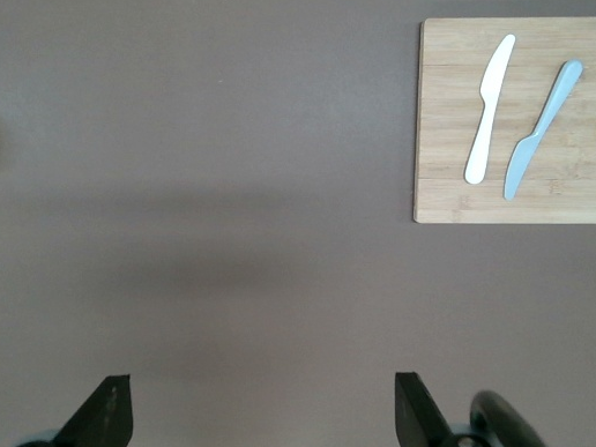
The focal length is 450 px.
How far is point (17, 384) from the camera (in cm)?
60.9
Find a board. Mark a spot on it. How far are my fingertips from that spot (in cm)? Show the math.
Where the fingertips would meet: at (263, 380), depth ≈ 16.4 cm
Board: at (575, 181), depth ≈ 53.7 cm
Ahead = object depth − fingertip depth = 53.7 − 16.4 = 37.3 cm
Right of the fingertips ≈ 35.4 cm
Down from the fingertips ≈ -10.3 cm
Straight-line distance = √(ahead² + right² + down²) = √(37.3² + 35.4² + (-10.3)²) = 52.4 cm
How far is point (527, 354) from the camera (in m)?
0.59
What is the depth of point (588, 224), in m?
0.56
